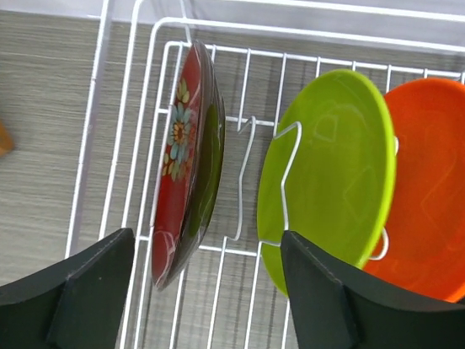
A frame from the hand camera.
1. To drag the orange plate at pixel (432, 259) away from the centre of the photo, which way should it be pulled, left or right?
right
2. If the orange plate at pixel (432, 259) had to be moved to sit on the centre marker, should it go right or left?
left
